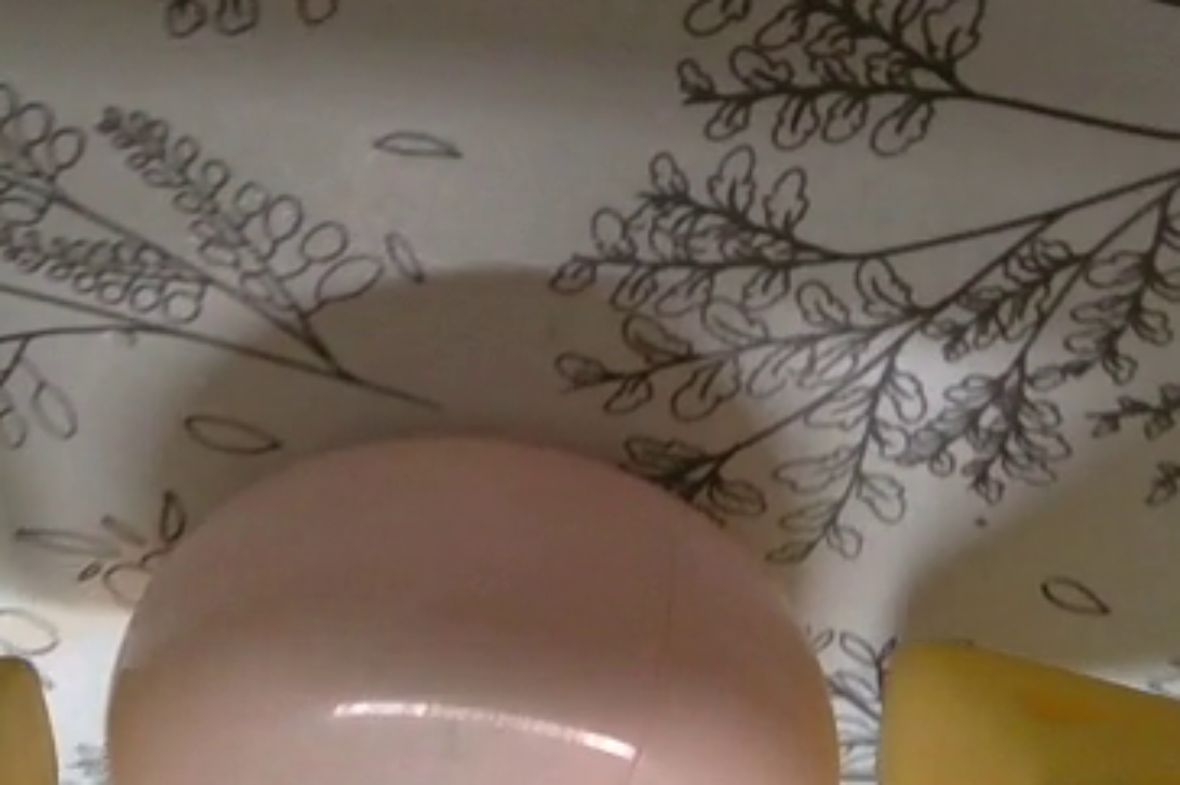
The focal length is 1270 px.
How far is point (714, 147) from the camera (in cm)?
7.2
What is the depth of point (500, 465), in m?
0.080
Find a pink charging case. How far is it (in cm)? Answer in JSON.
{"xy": [474, 731], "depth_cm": 7.1}
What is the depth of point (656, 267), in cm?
7.7
